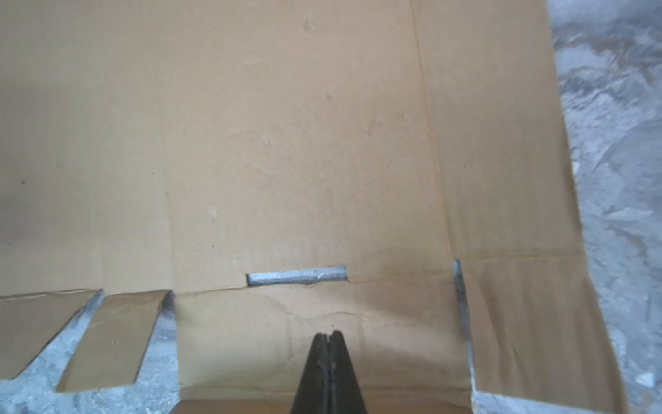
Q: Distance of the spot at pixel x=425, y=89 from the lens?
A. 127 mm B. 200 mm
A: A.
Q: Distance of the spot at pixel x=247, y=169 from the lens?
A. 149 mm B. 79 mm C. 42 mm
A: A.
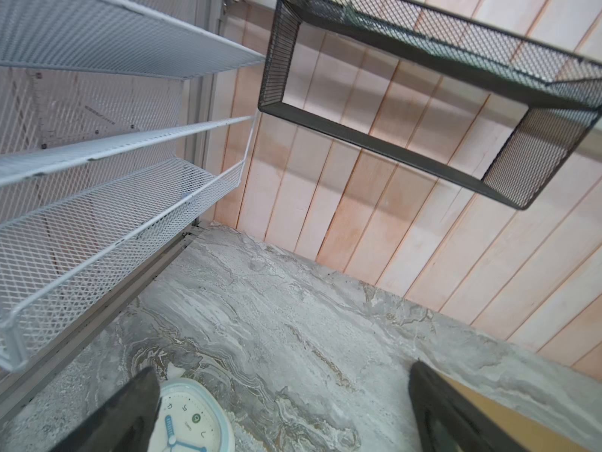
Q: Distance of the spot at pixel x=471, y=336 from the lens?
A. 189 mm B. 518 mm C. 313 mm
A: B.
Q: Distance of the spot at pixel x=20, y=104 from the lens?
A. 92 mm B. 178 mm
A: B.
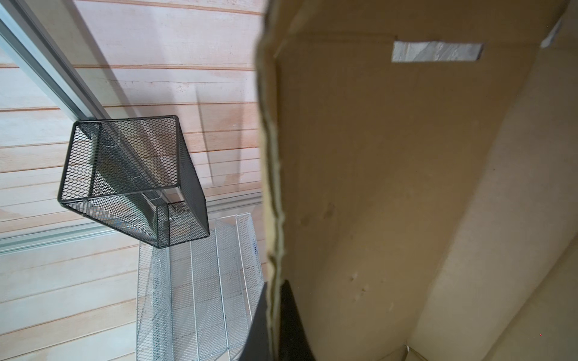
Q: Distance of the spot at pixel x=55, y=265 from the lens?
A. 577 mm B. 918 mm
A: A.
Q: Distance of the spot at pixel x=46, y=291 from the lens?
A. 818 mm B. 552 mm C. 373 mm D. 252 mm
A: B.
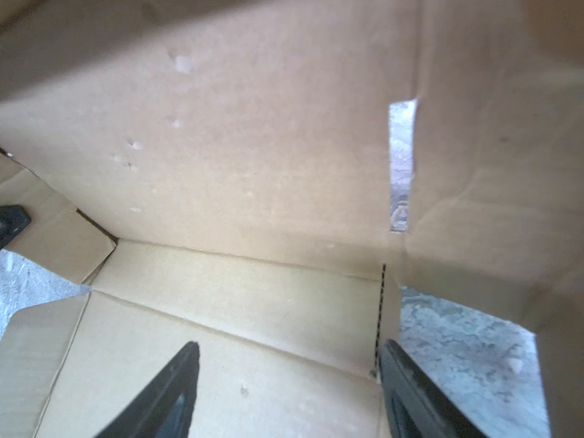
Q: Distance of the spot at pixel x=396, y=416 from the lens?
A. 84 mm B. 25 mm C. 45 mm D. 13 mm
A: A.
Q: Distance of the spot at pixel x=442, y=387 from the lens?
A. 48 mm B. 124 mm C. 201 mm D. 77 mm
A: B.
